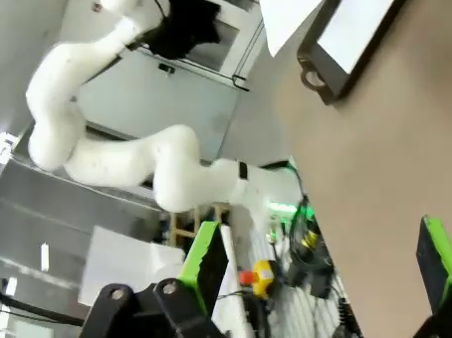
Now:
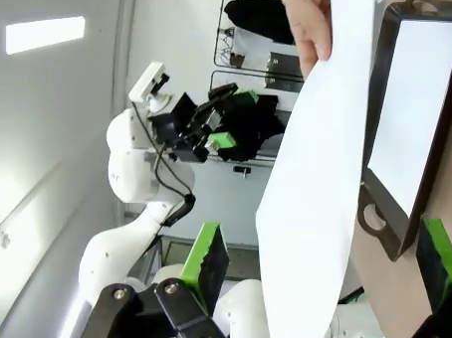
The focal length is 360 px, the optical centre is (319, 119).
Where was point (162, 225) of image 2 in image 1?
[126, 47]
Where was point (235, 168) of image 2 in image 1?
[160, 65]
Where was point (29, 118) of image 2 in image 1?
out of view
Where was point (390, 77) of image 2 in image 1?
out of view
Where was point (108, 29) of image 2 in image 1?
out of view
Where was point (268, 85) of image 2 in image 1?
out of view
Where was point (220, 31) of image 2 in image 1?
out of view
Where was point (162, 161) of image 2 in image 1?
out of view
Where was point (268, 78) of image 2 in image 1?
out of view
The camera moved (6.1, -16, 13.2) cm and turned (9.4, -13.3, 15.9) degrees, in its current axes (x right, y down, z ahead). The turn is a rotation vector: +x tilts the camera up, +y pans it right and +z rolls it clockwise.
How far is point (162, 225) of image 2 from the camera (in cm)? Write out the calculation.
Same point in image 1: (126, 47)
Lens distortion: too large to triangulate
Estimated depth ≈ 70.7 cm
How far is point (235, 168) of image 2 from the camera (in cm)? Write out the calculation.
Same point in image 1: (160, 65)
Lens distortion: too large to triangulate
Estimated depth ≈ 476.4 cm
